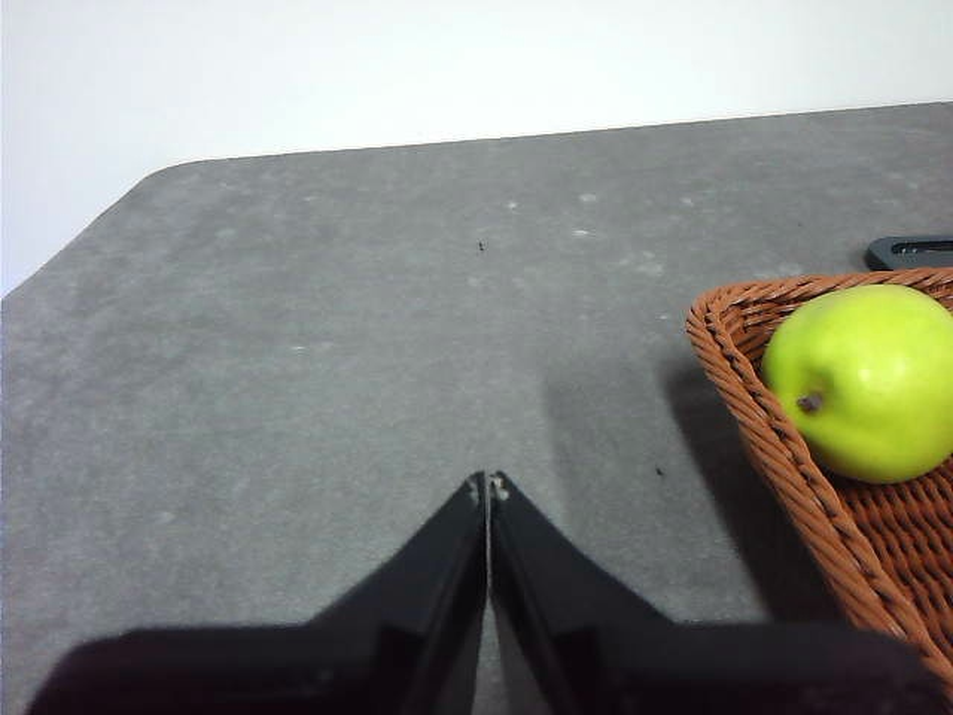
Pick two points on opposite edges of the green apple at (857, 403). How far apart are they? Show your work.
True size: about 7.1 cm
Edges: (857, 286), (857, 478)
Size in the image = 478 - 286 = 192 px
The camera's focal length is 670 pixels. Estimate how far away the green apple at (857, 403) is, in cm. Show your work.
Distance from the camera = focal length * true size / size in the image = 670 * 7.1 / 192 = 24.8 cm
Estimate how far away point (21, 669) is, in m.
0.24
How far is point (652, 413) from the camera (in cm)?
33.1
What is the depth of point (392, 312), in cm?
42.9
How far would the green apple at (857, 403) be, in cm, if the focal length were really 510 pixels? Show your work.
Distance from the camera = focal length * true size / size in the image = 510 * 7.1 / 192 = 18.9 cm
